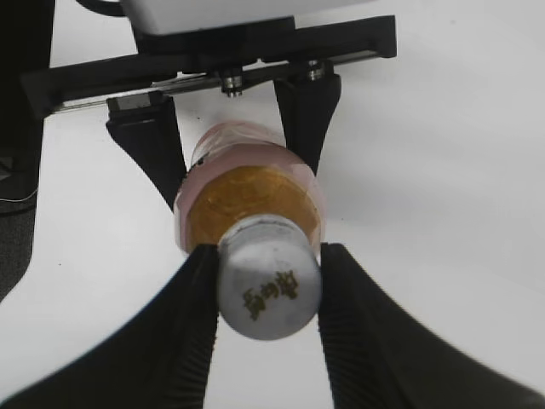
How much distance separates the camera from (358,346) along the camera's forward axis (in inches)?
2.98

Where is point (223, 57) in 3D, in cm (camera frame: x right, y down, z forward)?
(-1.7, -4.5, 14.3)

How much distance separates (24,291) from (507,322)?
40.3 centimetres

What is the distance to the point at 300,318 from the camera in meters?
0.106

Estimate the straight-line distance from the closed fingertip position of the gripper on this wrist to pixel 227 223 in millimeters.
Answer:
24

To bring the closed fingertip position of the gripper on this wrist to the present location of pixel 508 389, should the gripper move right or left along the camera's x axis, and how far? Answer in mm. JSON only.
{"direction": "right", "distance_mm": 34}

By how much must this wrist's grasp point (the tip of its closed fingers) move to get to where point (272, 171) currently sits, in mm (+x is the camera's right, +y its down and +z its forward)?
(1, -31, 22)

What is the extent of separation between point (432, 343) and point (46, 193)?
0.305 metres

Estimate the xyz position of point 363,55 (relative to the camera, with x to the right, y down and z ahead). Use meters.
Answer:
(0.040, -0.059, 0.187)

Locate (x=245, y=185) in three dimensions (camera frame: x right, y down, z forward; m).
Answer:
(-0.010, -0.001, 0.139)

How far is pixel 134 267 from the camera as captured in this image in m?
0.324

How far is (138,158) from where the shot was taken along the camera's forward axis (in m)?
0.169

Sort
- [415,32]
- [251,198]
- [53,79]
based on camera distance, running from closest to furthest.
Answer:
[251,198] < [53,79] < [415,32]

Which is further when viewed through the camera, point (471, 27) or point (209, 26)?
point (471, 27)

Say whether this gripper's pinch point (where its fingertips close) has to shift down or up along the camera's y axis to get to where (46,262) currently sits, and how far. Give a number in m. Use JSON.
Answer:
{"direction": "down", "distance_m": 0.029}

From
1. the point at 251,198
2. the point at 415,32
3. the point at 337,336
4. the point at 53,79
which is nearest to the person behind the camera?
the point at 337,336

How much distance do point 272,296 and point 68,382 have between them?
0.052m

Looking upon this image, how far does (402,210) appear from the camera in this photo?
348mm

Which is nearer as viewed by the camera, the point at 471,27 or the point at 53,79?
the point at 53,79

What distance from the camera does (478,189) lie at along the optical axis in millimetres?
356

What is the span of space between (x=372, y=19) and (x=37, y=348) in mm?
329

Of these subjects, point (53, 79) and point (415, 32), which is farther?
point (415, 32)

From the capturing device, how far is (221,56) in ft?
0.469

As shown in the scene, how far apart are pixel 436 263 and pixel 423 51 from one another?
0.577 ft

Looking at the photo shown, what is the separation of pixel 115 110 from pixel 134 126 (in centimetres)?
1.5

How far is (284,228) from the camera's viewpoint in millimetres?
110

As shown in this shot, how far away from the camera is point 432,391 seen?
5.8cm
